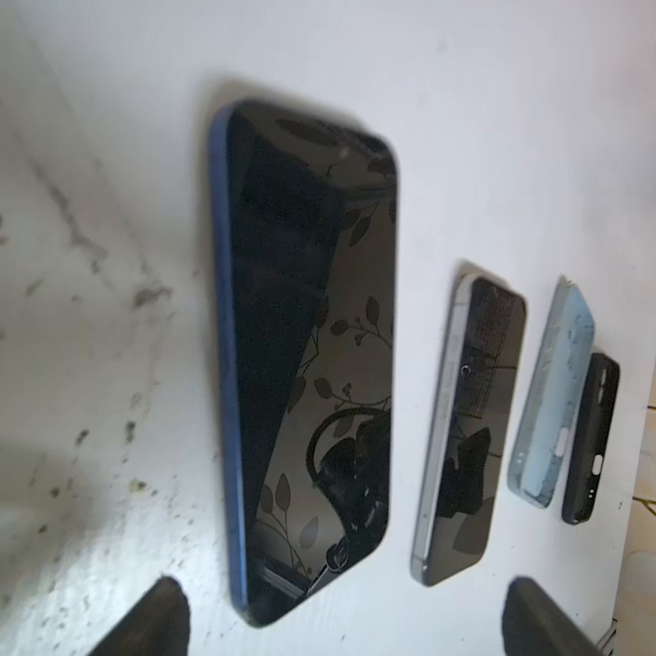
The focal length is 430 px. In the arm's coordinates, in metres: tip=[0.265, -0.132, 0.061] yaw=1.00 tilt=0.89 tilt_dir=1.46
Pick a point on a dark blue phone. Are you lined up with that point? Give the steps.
Dark blue phone: pixel (303, 175)
Spot straight below the gripper: (210, 525)
Offset right in the picture: about 0.025 m
Offset up in the picture: about 0.097 m
Picture right, in the arm's axes = (cos(yaw), sin(yaw)) = (cos(1.00), sin(1.00)) = (0.540, 0.841)
Picture up, in the arm's axes = (-sin(yaw), cos(yaw)) = (-0.841, 0.540)
Move = offset right * picture right + offset up * picture up = 0.025 * (0.540, 0.841) + 0.097 * (-0.841, 0.540) = (-0.068, 0.073) m
Target = tip + move = (0.265, -0.132) + (-0.068, 0.073) = (0.197, -0.059) m
Length of the move = sqrt((-0.068)^2 + 0.073^2) = 0.100 m
Lined up (within 0.02 m)? 0.100 >= 0.02, so no
